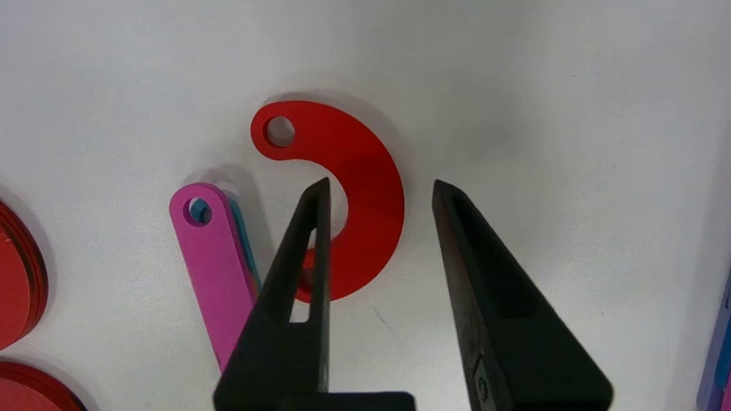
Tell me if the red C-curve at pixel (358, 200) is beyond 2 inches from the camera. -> Yep.
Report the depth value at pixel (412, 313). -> Depth: 5.7 inches.
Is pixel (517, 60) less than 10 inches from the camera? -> Yep.
